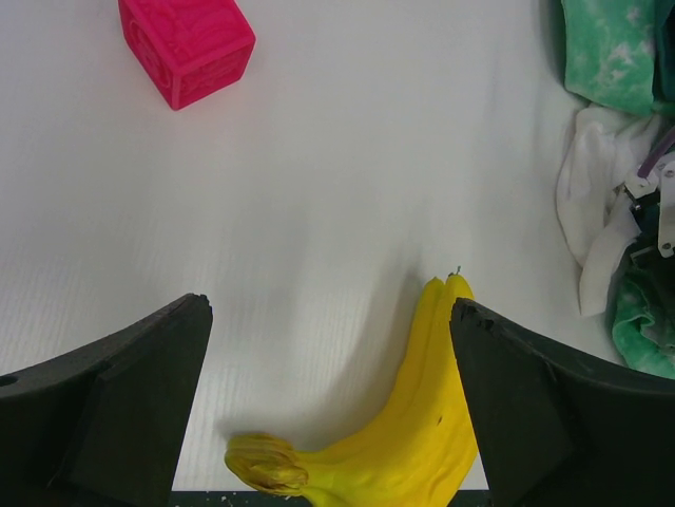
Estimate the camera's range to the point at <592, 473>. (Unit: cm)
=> About 6.9 cm
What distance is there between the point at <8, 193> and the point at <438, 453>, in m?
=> About 0.285 m
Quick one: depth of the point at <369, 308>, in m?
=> About 0.304 m
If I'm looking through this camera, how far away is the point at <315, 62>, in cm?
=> About 29.6 cm
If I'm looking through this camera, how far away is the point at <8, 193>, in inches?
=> About 8.8 in
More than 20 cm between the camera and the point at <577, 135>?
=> Yes
